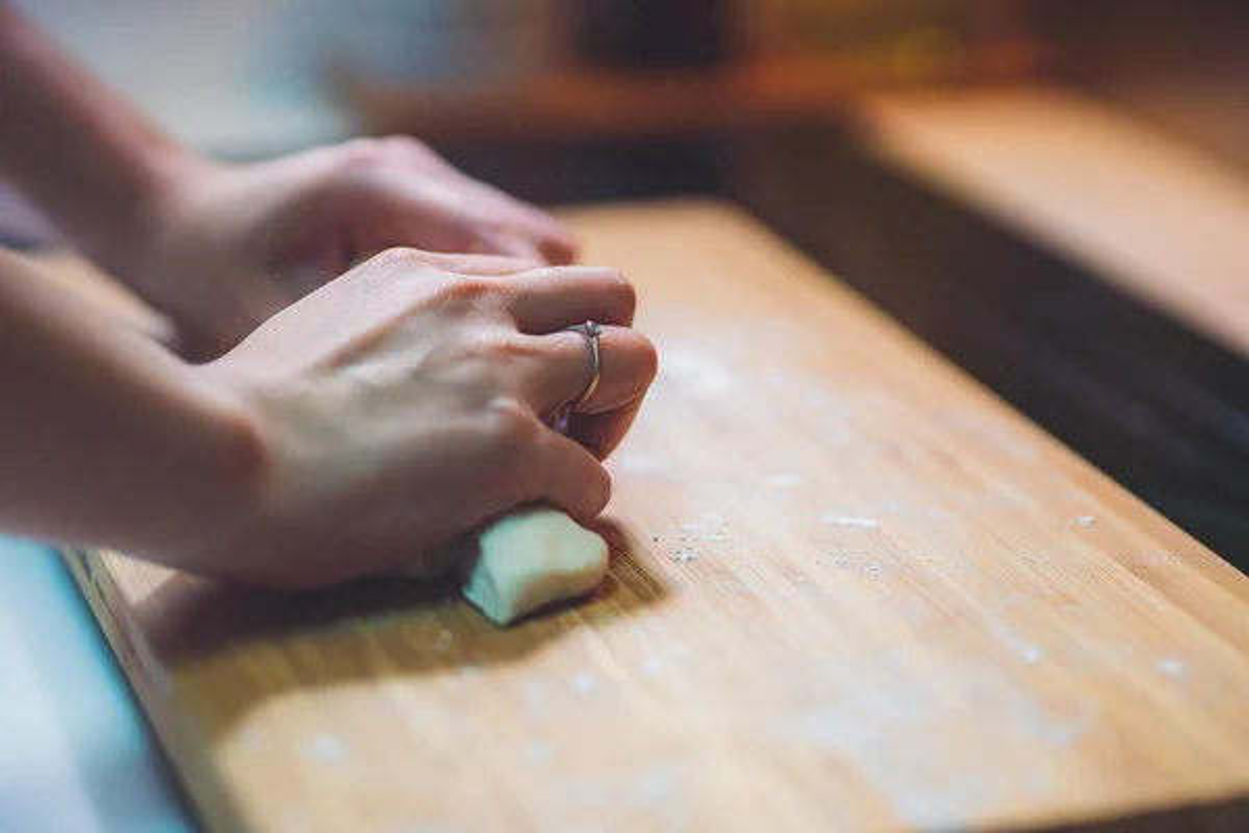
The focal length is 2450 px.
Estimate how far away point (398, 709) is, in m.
0.453
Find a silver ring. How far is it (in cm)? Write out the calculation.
Position in the image: (594, 357)
Edge pixels: (579, 407), (592, 321)
Apparent size = √((592 - 579)² + (407 - 321)²) = 87 px
Actual size ≈ 1.8 cm
Depth = focal length · actual size / apparent size = 2450 · 1.8 / 87 = 50.7 cm
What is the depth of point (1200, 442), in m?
0.615
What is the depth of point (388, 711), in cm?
45.2
